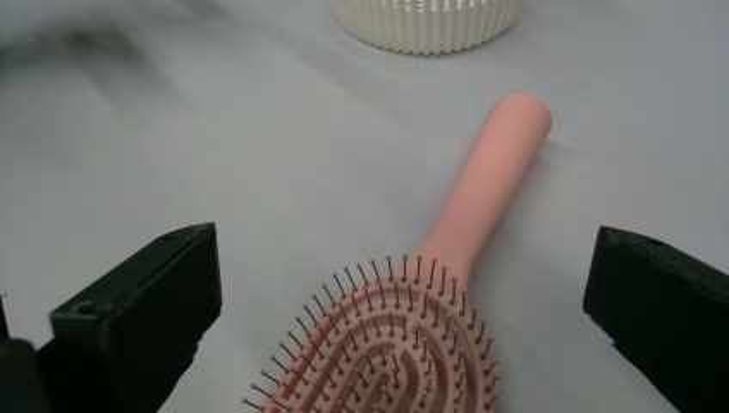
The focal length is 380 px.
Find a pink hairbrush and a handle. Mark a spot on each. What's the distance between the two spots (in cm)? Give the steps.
Pink hairbrush: pixel (430, 317), depth ~ 13.1 cm
Handle: pixel (494, 176), depth ~ 15.4 cm
Difference in the image plane ~ 6.0 cm
Depth difference = 15.4 - 13.1 = 2.3 cm
Distance = sqrt(difference in the image plane**2 + depth difference**2) = sqrt(6.0**2 + 2.3**2) = 6.4 cm
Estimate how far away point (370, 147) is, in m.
0.209
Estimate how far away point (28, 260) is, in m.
0.192
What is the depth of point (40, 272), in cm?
18.6
